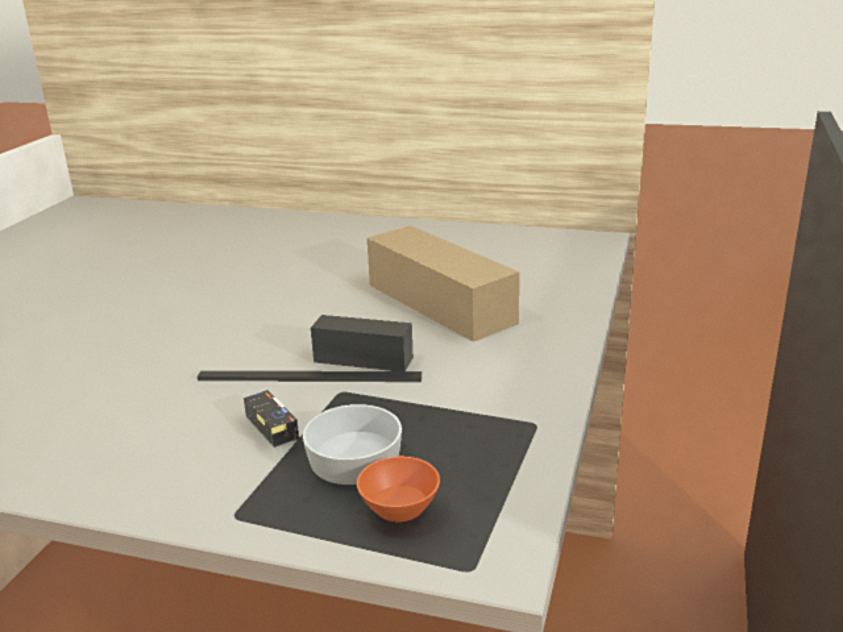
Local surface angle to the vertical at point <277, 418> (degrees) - 89 deg
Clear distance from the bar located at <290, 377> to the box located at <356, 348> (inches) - 0.3 inches
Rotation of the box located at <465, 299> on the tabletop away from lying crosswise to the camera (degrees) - 53 deg
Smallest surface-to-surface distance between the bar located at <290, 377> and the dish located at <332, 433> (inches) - 4.5 inches
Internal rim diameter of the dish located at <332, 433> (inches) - 4.0 inches
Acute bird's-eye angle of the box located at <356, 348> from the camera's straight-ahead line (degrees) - 74 deg
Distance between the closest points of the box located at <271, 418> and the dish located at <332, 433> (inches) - 1.0 inches
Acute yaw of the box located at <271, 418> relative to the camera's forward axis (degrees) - 32 deg
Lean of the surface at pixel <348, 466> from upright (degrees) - 5 deg
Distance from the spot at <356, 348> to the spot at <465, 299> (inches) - 6.5 inches
